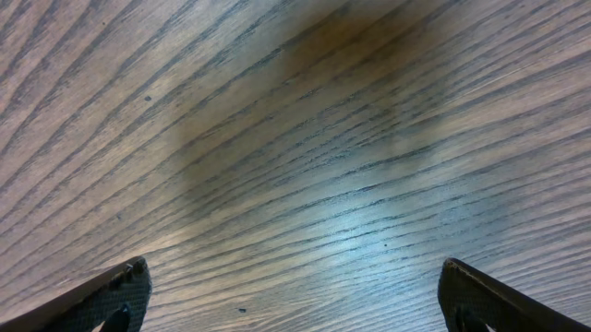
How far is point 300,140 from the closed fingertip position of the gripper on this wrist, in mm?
50

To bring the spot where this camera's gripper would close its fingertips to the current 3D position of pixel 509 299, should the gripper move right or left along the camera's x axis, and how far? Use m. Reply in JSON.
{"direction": "right", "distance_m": 0.049}

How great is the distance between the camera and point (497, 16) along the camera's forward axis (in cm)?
9.2

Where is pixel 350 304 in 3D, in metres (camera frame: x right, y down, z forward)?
(0.030, 0.074, 0.157)

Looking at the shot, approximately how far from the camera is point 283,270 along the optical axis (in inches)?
5.90

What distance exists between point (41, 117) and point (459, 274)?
16.6 centimetres

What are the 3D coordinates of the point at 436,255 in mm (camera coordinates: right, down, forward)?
(66, 42, 136)

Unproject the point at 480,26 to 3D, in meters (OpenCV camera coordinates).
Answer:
(0.059, -0.044, 0.094)

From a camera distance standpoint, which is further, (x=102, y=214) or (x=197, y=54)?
(x=102, y=214)

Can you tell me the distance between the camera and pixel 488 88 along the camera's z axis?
0.102m

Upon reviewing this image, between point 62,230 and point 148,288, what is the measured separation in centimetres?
9.3

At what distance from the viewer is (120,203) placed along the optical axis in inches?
5.56

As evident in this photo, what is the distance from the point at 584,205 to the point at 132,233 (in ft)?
0.654

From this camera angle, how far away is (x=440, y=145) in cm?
11.3

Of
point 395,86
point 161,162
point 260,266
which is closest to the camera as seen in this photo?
point 395,86

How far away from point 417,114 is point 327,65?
0.038 metres

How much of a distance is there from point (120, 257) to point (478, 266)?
0.586 feet

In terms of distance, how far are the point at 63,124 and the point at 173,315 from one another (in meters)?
0.121

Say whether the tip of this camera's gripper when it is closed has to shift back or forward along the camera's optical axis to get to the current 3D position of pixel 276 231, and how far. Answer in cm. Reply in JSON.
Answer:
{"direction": "forward", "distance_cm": 4.4}

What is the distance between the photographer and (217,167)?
12.7 cm

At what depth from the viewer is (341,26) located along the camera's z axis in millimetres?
98

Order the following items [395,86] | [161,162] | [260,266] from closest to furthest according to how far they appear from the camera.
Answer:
1. [395,86]
2. [161,162]
3. [260,266]

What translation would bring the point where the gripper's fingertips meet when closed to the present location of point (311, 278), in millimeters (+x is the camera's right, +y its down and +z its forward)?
(10, 23, 56)

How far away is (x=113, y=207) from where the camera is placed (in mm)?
143

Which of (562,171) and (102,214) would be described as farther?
(102,214)

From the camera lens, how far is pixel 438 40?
3.80 inches

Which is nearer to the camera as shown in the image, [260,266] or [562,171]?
[562,171]
